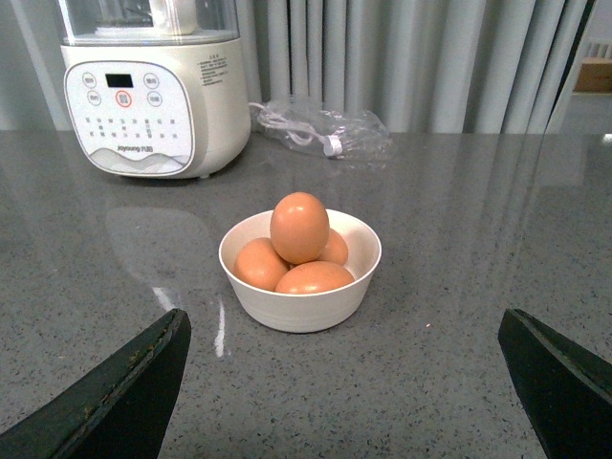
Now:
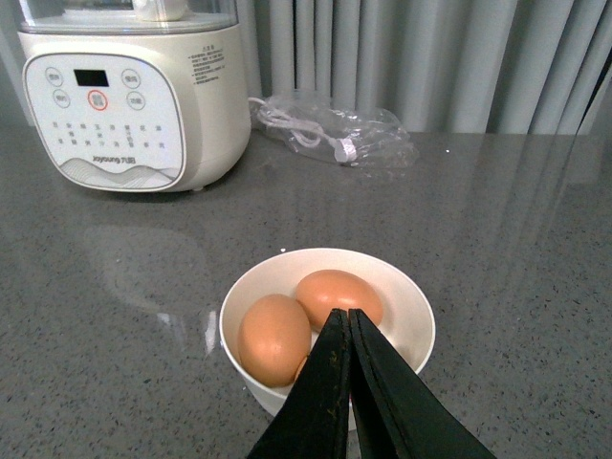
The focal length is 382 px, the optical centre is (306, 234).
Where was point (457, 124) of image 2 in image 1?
[436, 126]
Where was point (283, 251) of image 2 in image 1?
hidden
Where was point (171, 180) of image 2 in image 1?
[182, 165]
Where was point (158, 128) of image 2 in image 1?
[172, 122]
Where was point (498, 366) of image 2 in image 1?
[439, 295]
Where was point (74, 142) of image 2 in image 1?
[102, 134]
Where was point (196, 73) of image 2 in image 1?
[204, 76]
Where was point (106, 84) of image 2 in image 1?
[131, 85]
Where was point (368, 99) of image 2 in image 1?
[356, 104]
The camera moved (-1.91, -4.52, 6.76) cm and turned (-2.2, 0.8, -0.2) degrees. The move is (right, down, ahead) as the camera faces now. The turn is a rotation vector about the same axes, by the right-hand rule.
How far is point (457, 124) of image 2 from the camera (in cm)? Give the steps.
In image 1: (436, 126)
Lens distortion: small
With the camera's turn undone = (436, 126) rotated by (2.2, -0.8, 0.2) degrees = (432, 111)
Parallax in x = 432 - 457 = -25 px
Pixels from centre = 432 - 306 = 126 px
Depth = (focal length * move right - pixels from centre * move ahead) / parallax = (382 * (-1.91) - 126 * 6.76) / (-25) = (-729.62 - 851.76) / (-25) = -1581.38 / (-25) = 63.3 cm
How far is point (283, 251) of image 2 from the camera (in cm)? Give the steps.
In image 1: hidden, so can't triangulate
Depth by eye: about 33.7 cm
